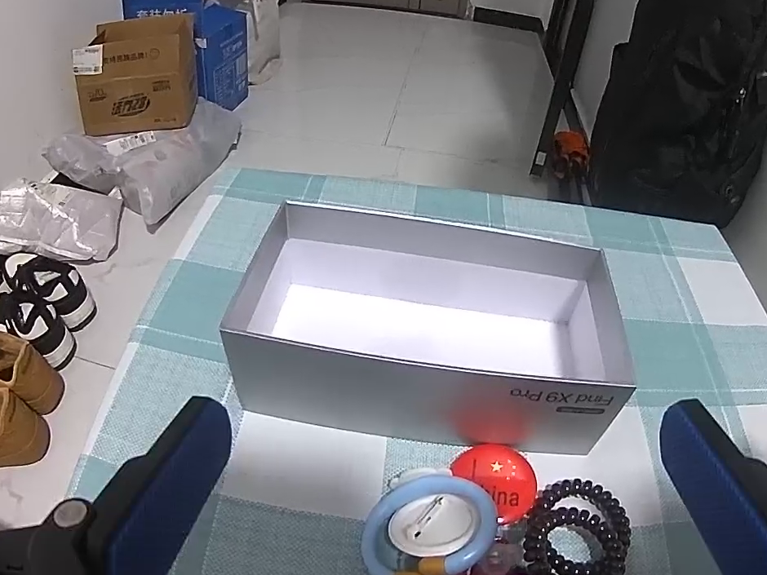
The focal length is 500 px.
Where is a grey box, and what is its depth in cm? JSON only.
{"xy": [369, 321], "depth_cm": 28.9}
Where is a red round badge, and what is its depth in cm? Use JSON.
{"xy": [500, 469], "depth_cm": 22.3}
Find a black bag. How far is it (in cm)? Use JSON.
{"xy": [681, 126], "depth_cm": 50.7}
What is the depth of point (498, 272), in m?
0.29
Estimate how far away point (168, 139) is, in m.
0.93
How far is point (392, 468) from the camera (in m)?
0.22
